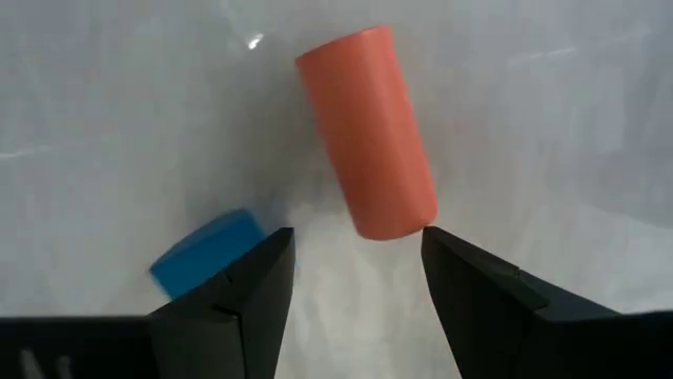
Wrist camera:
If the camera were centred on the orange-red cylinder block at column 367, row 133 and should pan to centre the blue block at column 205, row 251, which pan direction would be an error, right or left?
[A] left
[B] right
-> [B] right
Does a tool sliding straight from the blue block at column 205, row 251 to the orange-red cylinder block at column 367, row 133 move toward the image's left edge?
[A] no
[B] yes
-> [A] no
